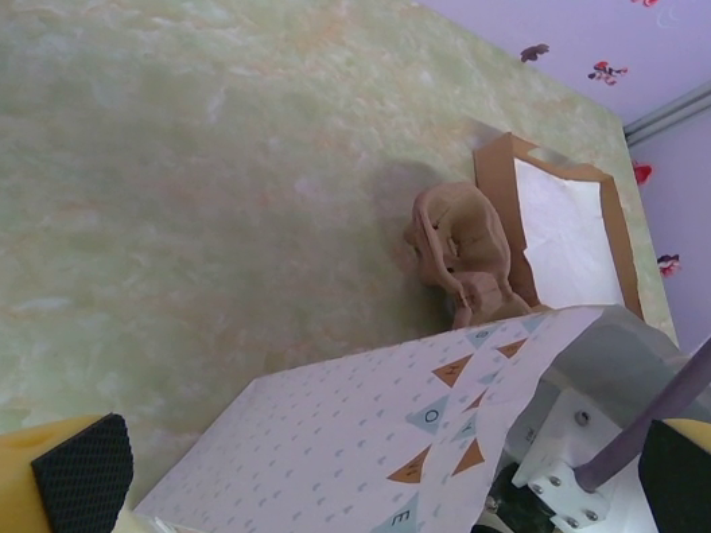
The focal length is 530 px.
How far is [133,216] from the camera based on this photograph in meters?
0.372

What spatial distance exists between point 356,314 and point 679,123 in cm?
74.9

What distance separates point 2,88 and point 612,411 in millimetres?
399

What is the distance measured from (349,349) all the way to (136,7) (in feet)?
1.069

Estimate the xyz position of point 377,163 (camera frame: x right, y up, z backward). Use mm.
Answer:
(22, 103, -524)

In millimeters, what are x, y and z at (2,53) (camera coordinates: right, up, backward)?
(-236, 143, -354)

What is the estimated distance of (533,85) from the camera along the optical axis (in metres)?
0.754

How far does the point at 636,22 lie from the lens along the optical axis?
2.263 feet

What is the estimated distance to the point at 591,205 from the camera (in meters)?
0.688

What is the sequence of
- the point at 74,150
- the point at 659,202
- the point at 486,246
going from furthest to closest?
the point at 659,202 > the point at 486,246 > the point at 74,150

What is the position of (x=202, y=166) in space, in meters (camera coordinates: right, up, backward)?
(-0.119, 0.078, -0.414)

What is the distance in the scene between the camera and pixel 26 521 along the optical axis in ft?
0.236

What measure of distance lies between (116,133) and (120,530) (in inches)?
10.23

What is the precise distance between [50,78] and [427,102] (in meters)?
0.379

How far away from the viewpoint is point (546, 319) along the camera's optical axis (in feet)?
0.572

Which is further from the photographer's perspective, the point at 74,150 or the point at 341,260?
the point at 341,260

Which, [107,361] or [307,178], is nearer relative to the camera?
[107,361]

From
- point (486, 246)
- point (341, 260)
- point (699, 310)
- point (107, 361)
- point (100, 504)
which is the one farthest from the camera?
point (699, 310)

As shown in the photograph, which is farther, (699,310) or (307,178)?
(699,310)

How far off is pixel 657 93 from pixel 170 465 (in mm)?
890

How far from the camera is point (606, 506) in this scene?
0.173 m

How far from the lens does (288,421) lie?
0.265 meters

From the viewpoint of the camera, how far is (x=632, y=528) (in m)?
0.184
